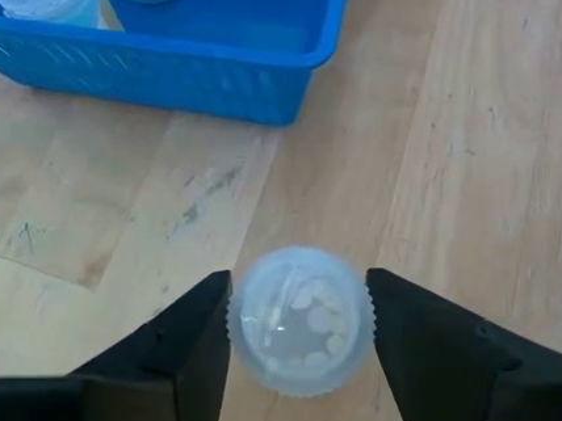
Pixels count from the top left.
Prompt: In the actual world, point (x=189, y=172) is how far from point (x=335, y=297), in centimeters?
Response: 9.9 cm

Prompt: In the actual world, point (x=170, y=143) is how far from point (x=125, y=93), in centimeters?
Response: 2.7 cm

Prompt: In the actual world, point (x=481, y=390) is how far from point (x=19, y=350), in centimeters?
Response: 15.4 cm

